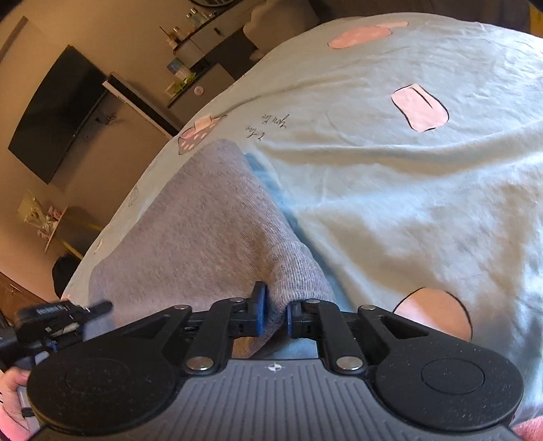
What is the true 3D distance from the bed at pixel (390, 189) to the grey pants at pixel (203, 230)? Roughly is fine. Say it as you would aloud. Fifteen centimetres.
Could you estimate how far the bed at pixel (390, 189) is from the camera? Roughly is fine. Say it as you would aloud. Sixteen centimetres.
What's the distance to the spot at (422, 277) from the camera position? Roughly is fine. Say it as you would aloud. Eleven centimetres.
Looking at this photo, what's the depth of the grey pants at pixel (203, 230)? Roughly is fine. Say it as you would aloud. Twenty centimetres.
Given the spot at (397, 191) and the spot at (137, 311), return the one farther from the camera. The spot at (137, 311).
